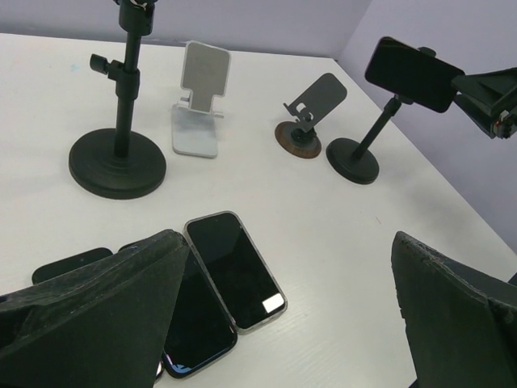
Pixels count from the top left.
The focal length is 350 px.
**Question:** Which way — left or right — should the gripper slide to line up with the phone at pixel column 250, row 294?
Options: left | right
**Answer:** left

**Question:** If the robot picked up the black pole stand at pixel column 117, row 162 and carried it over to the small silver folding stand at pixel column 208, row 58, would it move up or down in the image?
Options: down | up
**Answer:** up

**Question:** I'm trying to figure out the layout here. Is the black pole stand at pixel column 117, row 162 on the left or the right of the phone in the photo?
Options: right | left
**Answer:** left

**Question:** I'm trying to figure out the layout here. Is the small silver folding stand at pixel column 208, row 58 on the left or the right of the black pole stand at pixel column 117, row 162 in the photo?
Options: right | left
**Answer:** right

